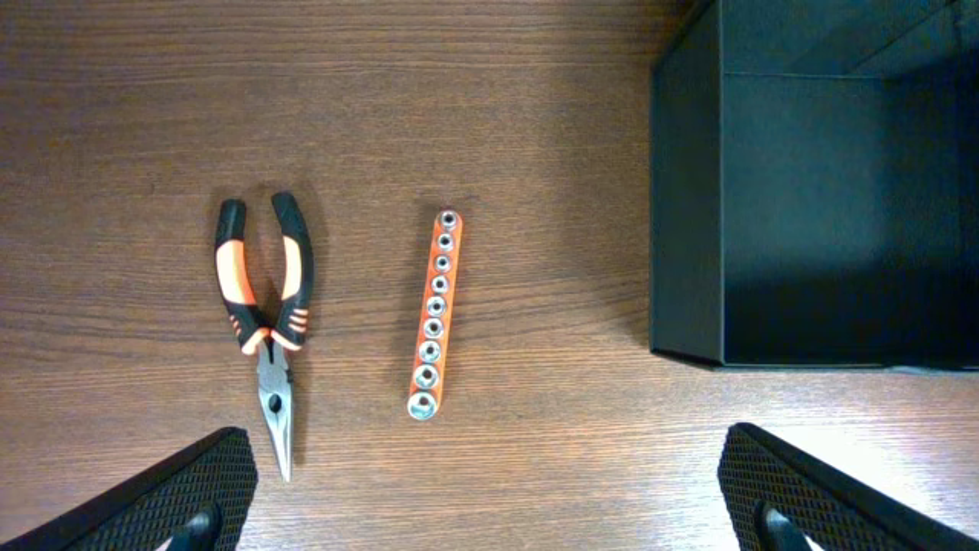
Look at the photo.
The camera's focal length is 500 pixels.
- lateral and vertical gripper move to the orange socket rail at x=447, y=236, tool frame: 2.5 cm to the left / 3.4 cm down.
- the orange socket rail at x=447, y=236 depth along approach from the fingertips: 19.8 cm.
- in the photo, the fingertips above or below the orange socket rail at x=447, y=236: Below.
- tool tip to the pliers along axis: 16.6 cm.
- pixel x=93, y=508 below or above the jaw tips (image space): Below.
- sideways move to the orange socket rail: 2.5 cm to the left.
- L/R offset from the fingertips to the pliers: 12.9 cm to the left.
